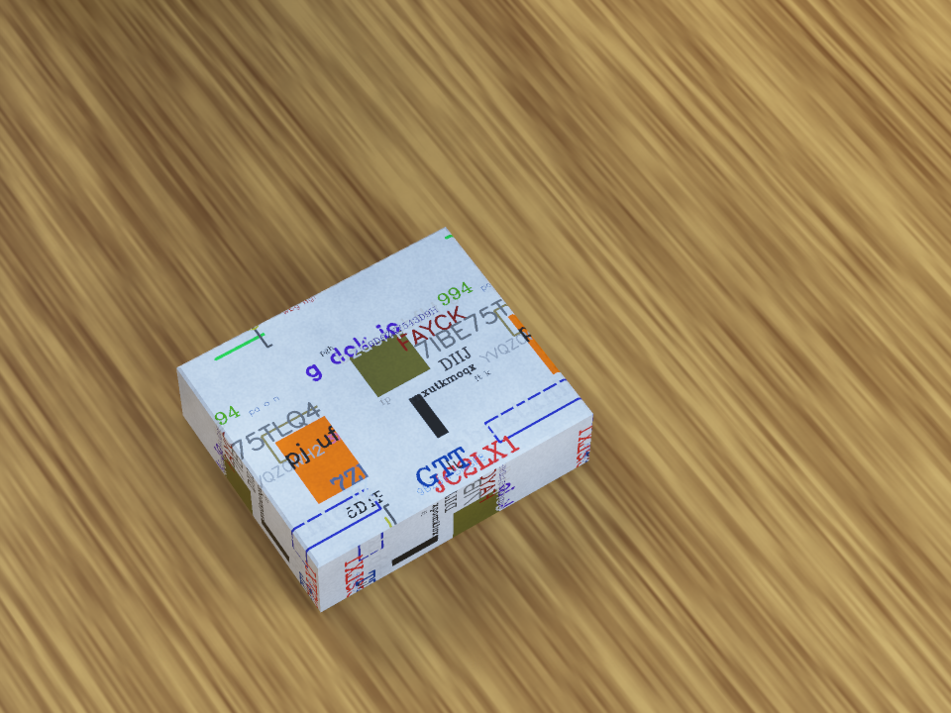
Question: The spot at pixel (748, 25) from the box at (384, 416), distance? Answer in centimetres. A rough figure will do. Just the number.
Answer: 19

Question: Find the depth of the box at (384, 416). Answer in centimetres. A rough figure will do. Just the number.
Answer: 74

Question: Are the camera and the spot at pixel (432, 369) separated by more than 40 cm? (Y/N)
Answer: Y

